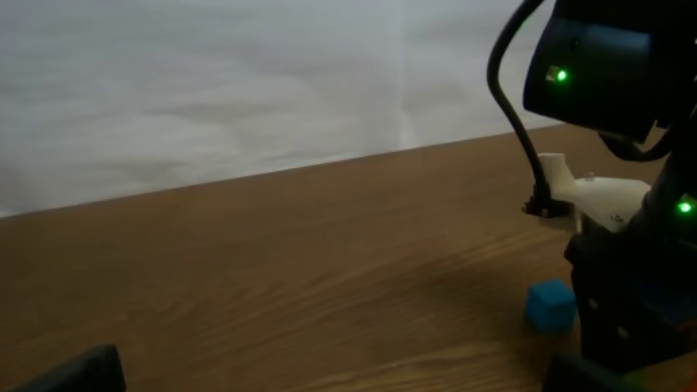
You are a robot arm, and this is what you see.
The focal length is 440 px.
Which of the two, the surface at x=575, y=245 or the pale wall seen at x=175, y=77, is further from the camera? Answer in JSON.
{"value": "pale wall seen at x=175, y=77"}
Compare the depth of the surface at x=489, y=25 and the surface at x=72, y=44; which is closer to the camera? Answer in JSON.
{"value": "surface at x=72, y=44"}
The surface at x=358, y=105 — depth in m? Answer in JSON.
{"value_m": 0.639}
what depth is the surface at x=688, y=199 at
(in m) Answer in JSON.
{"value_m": 0.207}
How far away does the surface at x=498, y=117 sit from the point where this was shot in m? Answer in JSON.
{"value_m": 0.709}
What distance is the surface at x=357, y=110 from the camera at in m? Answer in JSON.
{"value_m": 0.643}
